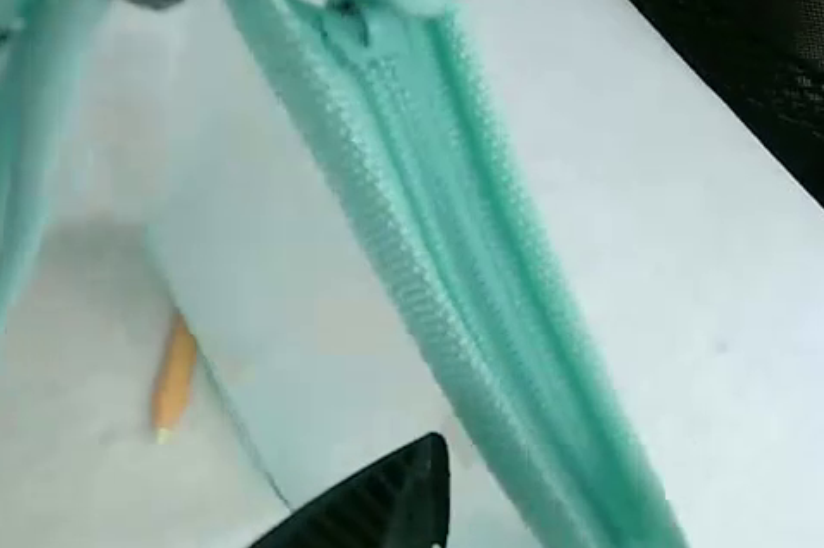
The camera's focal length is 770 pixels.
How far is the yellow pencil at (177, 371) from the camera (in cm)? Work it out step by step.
Real span ~ 4.2 cm
Endpoints: (159, 440), (188, 330)
Span in the image = sqrt((188 - 159)**2 + (440 - 330)**2) = 114 px
Depth = focal length * real span / span in the image = 770 * 4.2 / 114 = 28.4 cm
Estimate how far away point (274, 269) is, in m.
0.32
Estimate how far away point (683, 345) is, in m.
0.39
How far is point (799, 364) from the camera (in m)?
0.41
